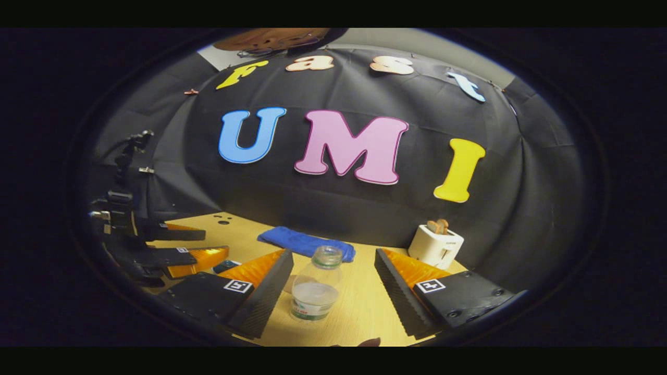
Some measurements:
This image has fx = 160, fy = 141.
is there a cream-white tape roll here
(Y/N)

N.

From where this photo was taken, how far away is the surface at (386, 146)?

51.5 centimetres.

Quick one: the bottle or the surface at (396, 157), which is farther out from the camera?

The surface at (396, 157).

